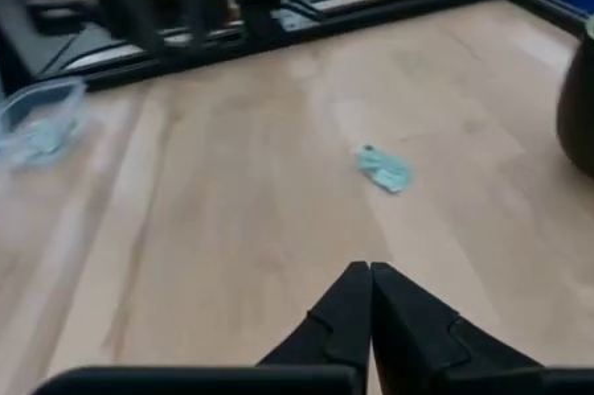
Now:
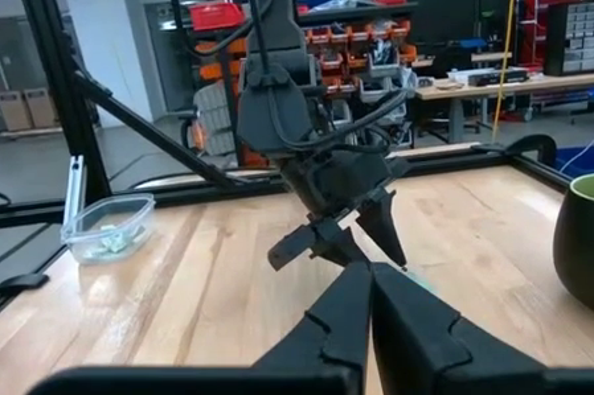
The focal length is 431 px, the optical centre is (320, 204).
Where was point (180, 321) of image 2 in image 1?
[128, 233]
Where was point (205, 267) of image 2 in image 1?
[153, 162]
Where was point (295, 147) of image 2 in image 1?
moved
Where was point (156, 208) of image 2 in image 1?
[90, 92]
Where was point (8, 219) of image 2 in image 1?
out of view
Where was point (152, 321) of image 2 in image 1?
[97, 236]
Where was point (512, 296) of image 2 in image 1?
[505, 171]
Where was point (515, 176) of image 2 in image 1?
[510, 12]
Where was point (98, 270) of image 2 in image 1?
[31, 177]
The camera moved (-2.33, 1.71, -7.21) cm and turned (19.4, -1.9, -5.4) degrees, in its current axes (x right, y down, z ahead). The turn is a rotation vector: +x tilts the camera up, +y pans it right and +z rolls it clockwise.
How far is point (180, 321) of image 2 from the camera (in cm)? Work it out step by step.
In image 1: (128, 233)
Lens distortion: small
With the camera's turn undone = (128, 233) rotated by (-19.4, 1.9, 5.4) degrees = (122, 368)
Disparity in x = 122 − 180 = -58 px
Pixels from centre = 122 − 320 = -198 px
Depth = (focal length × move right − pixels from centre × move ahead) / disparity = (431 × (-2.33) − (-198) × (-7.21)) / (-58) = (-1004.23 − 1427.58) / (-58) = -2431.81 / (-58) = 41.9 cm
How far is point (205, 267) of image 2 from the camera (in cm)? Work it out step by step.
In image 1: (153, 162)
Lens distortion: small
With the camera's turn undone = (153, 162) rotated by (-19.4, 1.9, 5.4) degrees = (164, 294)
Disparity in x = 164 − 205 = -41 px
Pixels from centre = 164 − 320 = -156 px
Depth = (focal length × move right − pixels from centre × move ahead) / disparity = (431 × (-2.33) − (-156) × (-7.21)) / (-41) = (-1004.23 − 1124.76) / (-41) = -2128.99 / (-41) = 51.9 cm
